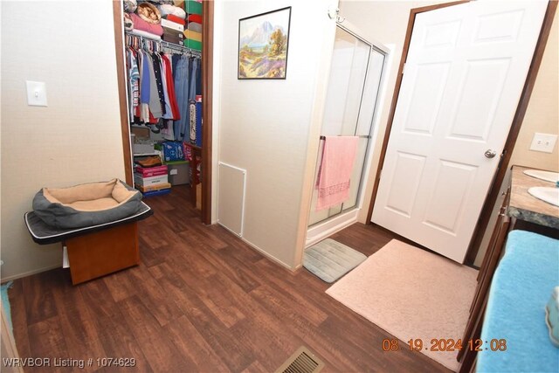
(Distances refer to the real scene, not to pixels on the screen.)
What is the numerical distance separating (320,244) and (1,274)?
217cm

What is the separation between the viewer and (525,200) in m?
0.97

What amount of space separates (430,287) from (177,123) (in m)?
3.20

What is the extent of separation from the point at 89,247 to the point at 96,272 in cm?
19

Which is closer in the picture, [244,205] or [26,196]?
[26,196]

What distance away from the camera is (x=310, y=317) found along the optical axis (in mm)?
1447

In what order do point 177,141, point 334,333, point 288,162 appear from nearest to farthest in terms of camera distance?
point 334,333, point 288,162, point 177,141

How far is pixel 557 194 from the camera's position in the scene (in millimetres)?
1106

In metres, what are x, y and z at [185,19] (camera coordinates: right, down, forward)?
(-1.15, -2.04, 3.07)

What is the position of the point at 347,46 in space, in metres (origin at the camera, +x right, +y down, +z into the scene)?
(0.52, -1.06, 1.91)

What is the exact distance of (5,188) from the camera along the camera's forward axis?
4.64 ft

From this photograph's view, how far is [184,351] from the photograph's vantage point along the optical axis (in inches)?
46.6

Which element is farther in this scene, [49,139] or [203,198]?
[203,198]

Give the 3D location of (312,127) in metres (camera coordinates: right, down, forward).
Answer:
(0.21, -0.37, 1.58)

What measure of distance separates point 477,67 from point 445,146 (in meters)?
0.60

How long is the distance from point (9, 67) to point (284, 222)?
5.80 feet

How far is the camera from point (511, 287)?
470 millimetres

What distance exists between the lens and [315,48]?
1.48m

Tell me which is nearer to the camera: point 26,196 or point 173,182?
point 26,196

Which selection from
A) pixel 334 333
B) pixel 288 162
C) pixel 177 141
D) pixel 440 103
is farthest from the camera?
pixel 177 141

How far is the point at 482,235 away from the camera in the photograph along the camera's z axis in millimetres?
2053

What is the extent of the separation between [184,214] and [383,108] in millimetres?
2266

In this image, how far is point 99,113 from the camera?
1.61m
